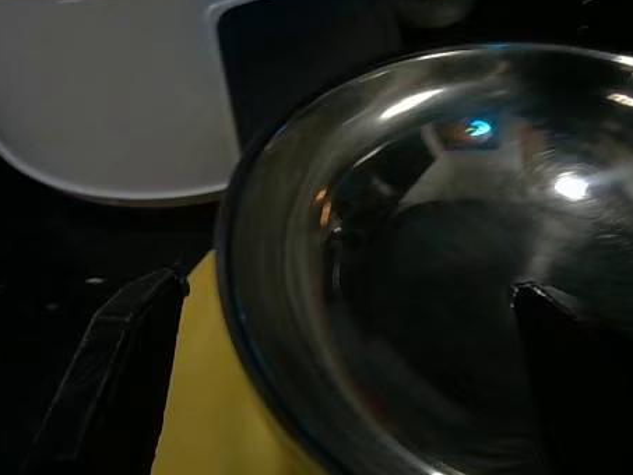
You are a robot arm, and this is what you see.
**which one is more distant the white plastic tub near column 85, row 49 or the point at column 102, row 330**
The white plastic tub near column 85, row 49.

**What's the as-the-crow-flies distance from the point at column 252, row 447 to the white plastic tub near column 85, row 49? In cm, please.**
15.7 centimeters.

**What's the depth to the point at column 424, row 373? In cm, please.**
15.4 centimeters.

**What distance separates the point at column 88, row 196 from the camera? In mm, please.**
271 millimeters.

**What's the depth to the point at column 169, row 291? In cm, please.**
9.7 centimeters.

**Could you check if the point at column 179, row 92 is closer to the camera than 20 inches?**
Yes.

